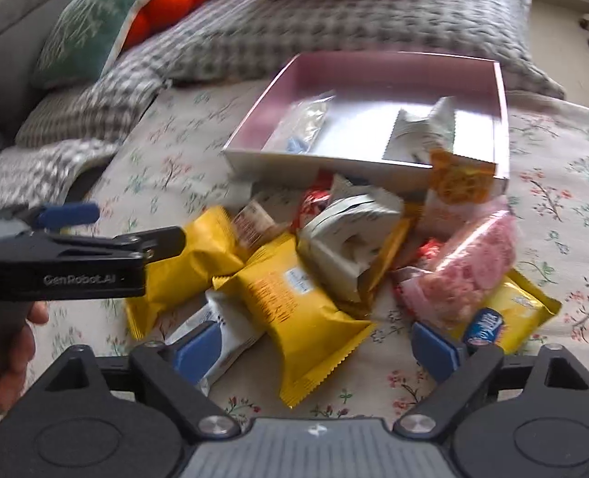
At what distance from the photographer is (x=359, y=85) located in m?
0.394

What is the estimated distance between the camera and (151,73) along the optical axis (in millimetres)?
501

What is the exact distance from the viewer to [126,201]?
1.250 ft

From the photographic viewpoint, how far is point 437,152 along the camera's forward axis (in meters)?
0.224

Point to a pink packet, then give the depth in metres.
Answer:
(471, 265), 0.177 metres

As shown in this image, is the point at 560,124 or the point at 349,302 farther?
the point at 560,124

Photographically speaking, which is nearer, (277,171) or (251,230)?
(251,230)

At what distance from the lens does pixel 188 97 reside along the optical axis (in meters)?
0.486

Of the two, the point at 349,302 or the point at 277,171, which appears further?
the point at 277,171

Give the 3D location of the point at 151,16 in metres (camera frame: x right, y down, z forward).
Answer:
(-0.321, -0.486, 0.582)

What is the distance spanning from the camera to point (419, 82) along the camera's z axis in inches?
14.41

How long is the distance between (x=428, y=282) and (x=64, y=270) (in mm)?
183

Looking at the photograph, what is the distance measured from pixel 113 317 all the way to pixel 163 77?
0.412 metres

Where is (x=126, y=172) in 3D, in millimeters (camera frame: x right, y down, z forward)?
(-229, -91, 418)

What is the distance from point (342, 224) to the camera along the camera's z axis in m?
0.214

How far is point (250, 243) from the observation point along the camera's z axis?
0.271m

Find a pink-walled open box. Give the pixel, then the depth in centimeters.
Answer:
[365, 65], 37.9 centimeters

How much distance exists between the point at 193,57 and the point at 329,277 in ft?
1.515

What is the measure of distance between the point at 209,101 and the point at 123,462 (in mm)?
494
